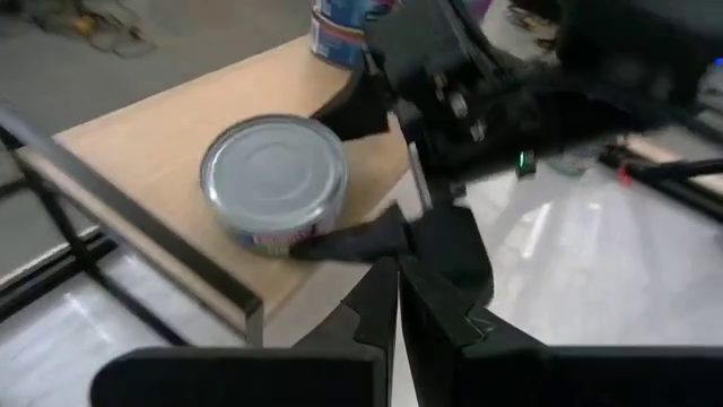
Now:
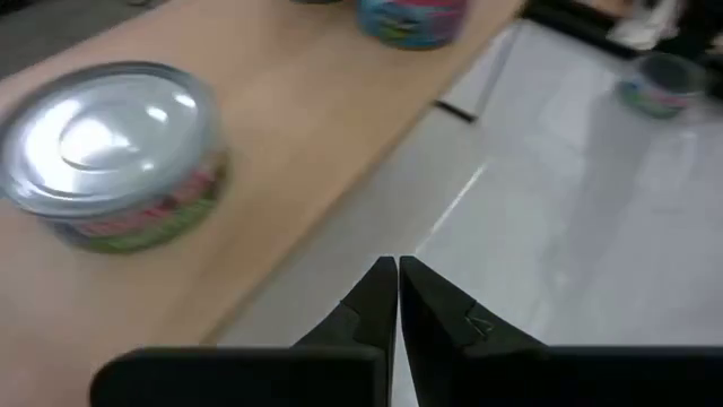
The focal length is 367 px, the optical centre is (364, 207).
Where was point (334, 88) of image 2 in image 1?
hidden
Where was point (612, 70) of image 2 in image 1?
hidden
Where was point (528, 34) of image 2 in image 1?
hidden
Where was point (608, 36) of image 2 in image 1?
hidden
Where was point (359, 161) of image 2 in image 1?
[402, 168]
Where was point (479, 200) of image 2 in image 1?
hidden
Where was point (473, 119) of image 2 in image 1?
hidden
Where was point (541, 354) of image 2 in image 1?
on the gripper
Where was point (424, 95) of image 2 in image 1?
hidden
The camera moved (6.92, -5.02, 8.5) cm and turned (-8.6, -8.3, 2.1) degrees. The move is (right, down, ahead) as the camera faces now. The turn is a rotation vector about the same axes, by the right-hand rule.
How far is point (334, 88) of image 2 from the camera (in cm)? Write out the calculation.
Same point in image 1: hidden, so can't triangulate
Estimated depth ≈ 20.8 cm
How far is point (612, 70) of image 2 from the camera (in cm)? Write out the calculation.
Same point in image 1: hidden, so can't triangulate
Estimated depth ≈ 48.4 cm
